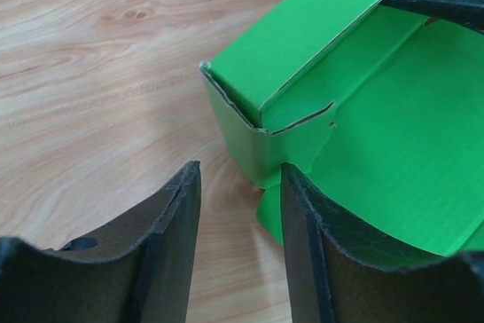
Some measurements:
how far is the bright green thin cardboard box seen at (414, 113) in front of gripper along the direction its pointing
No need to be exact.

4 cm in the pointing direction.

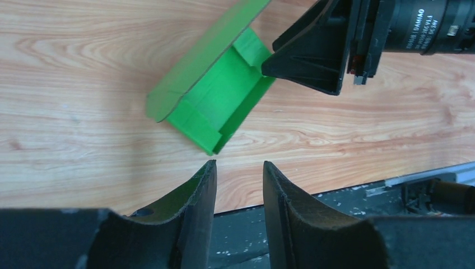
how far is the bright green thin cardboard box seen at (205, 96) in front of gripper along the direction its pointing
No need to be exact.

12 cm in the pointing direction.

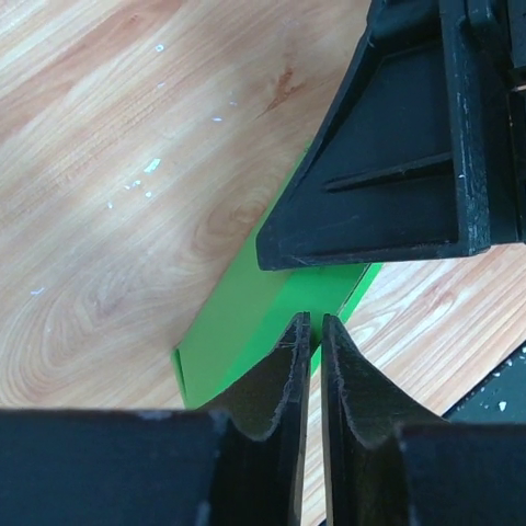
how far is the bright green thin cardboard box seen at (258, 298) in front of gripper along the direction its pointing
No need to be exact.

2 cm in the pointing direction.

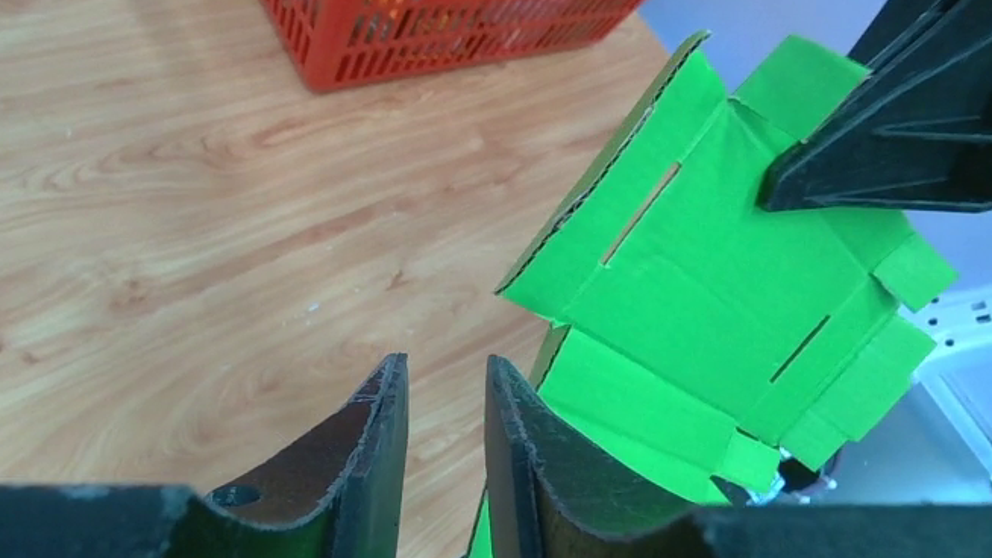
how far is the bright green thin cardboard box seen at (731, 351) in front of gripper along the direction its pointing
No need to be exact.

5 cm in the pointing direction.

